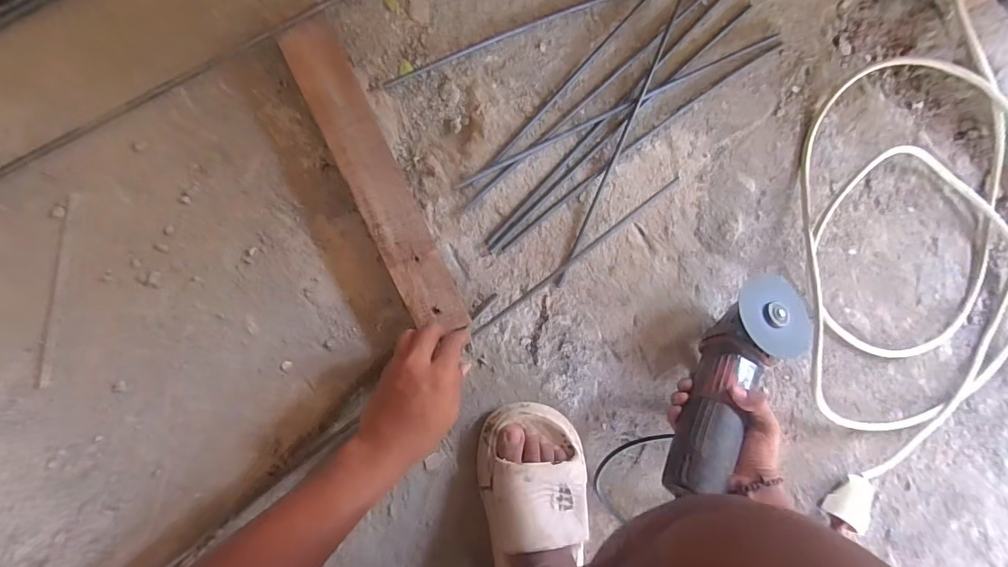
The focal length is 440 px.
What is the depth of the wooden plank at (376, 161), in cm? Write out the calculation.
Opposite edges: (299, 24), (448, 330)
Physical size ≈ 36.6 cm
Size in pixels = √((448 − 299)² + (330 − 24)²) = 340 px
Distance from the camera = focal length × physical size / size in pixels = 440 × 36.6 / 340 = 47.4 cm
